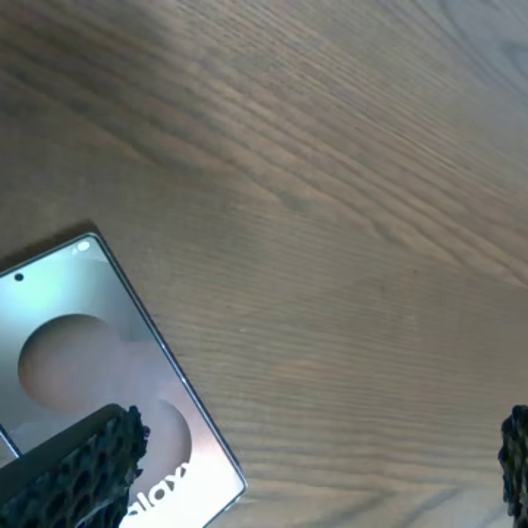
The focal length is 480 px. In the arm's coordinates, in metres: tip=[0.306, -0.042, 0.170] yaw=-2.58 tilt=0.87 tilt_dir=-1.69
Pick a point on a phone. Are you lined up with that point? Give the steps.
Phone: pixel (71, 365)
Spot straight below the gripper: (106, 381)
Gap right in the image: about -0.017 m
Gap up in the image: about 0.007 m
Image right, in the arm's axes = (cos(yaw), sin(yaw)) = (cos(-2.58), sin(-2.58)) = (-0.846, -0.533)
Image up, in the arm's axes = (-sin(yaw), cos(yaw)) = (0.533, -0.846)
Move = gap right * image right + gap up * image up = -0.017 * (-0.846, -0.533) + 0.007 * (0.533, -0.846) = (0.018, 0.003) m
Goal = tip + move = (0.306, -0.042) + (0.018, 0.003) = (0.324, -0.039) m
Distance to move = sqrt(0.018^2 + 0.003^2) = 0.018 m
Lined up (within 0.02 m)? 0.018 < 0.02, so yes
